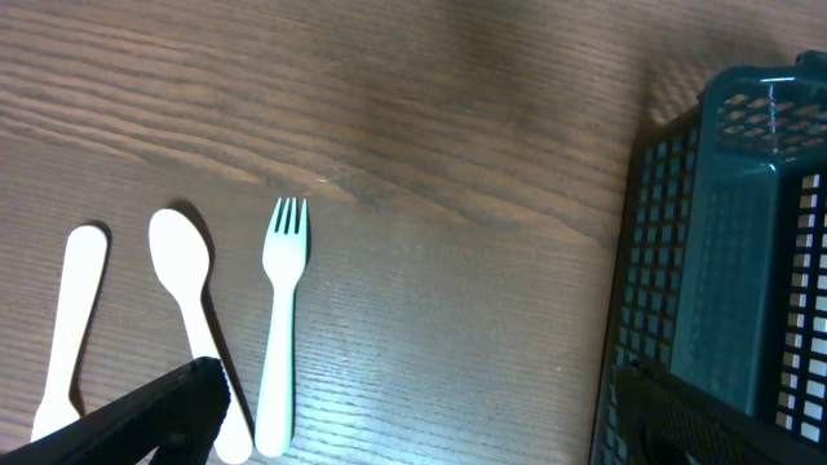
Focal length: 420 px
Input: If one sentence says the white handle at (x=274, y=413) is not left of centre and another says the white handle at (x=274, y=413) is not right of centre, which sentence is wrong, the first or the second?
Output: The first.
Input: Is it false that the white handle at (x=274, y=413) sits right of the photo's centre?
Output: Yes.
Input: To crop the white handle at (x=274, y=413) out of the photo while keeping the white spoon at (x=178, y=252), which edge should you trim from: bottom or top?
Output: Bottom.
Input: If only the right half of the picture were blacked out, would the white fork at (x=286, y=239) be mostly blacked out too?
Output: No.
